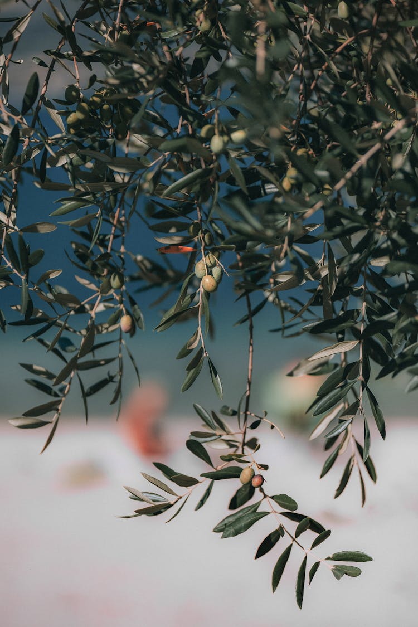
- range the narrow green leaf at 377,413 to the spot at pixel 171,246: 26 cm
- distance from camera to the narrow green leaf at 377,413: 87 cm
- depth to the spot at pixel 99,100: 88 cm
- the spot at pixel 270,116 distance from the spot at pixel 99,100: 31 cm
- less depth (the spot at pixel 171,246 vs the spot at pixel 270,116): the spot at pixel 270,116
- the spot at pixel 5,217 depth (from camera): 91 cm
